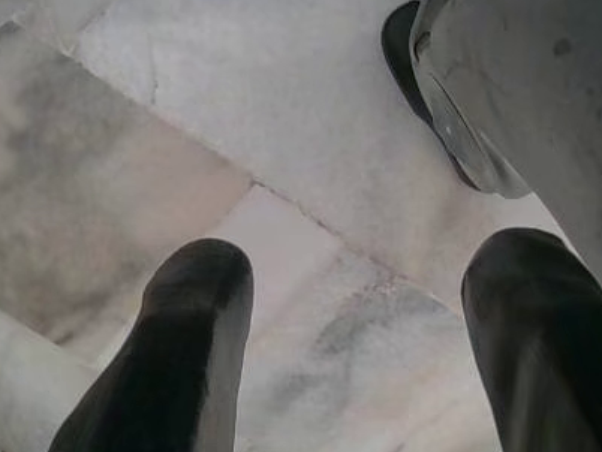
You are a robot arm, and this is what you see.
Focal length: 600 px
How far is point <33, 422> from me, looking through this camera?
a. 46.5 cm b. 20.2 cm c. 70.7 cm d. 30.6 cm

c

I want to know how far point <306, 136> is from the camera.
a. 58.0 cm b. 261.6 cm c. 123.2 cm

a

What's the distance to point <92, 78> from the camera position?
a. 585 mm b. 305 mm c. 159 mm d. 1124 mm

a

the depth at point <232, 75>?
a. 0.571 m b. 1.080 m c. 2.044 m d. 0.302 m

a

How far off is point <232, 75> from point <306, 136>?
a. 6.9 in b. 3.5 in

b

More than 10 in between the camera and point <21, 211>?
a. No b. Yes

b

